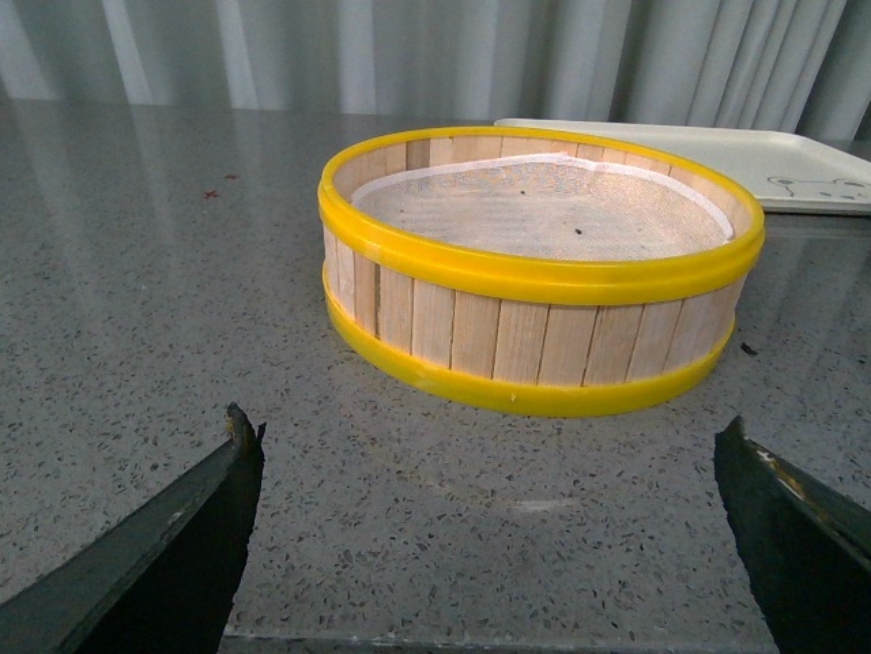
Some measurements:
(1) how far is the steamer basket at pixel <482, 327> away from the gripper tips
Solution: Measured at the fingertips, my distance to the steamer basket at pixel <482, 327> is 10.9 cm.
